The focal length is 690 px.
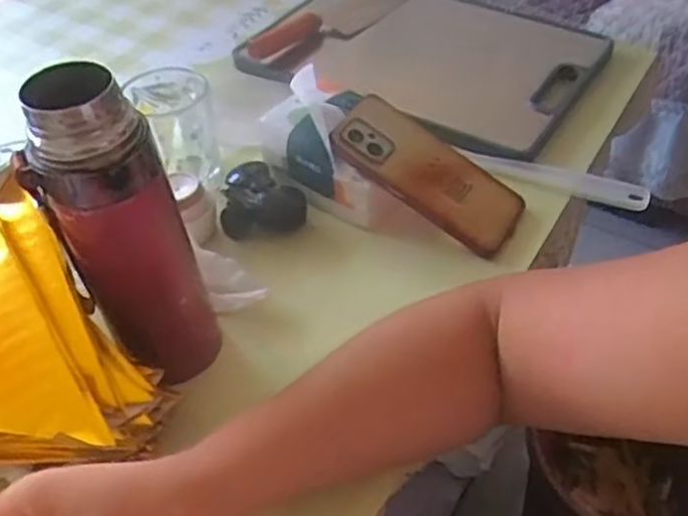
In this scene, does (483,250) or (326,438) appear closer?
(326,438)

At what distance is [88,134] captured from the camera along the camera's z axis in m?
0.35

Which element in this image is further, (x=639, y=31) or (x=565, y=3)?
(x=565, y=3)

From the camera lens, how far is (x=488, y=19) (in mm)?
811

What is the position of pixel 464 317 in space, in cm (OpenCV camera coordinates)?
(7.2, 3.5, 40.7)

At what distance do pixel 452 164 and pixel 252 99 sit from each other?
9.81 inches

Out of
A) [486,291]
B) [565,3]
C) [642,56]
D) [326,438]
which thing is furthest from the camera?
[565,3]

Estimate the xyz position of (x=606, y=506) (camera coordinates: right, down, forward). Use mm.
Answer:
(310, 294, 798)

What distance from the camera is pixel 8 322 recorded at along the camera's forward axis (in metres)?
0.40

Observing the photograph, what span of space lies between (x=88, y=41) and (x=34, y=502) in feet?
2.20

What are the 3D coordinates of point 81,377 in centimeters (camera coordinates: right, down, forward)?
(-14.1, 6.5, 38.1)

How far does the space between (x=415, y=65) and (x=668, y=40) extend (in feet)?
1.38

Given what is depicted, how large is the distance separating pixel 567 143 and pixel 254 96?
320 millimetres

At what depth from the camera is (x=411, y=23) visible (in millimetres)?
817

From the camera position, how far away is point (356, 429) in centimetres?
37.2

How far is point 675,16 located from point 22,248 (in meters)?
0.95

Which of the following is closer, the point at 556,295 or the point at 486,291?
the point at 556,295

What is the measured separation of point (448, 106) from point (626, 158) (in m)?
0.38

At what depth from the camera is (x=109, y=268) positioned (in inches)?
16.41

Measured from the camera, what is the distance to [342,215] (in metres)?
0.58

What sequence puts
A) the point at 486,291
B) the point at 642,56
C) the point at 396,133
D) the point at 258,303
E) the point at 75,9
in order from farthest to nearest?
the point at 75,9 > the point at 642,56 > the point at 396,133 > the point at 258,303 > the point at 486,291

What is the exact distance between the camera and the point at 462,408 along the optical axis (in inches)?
15.40

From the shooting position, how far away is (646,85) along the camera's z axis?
734 millimetres
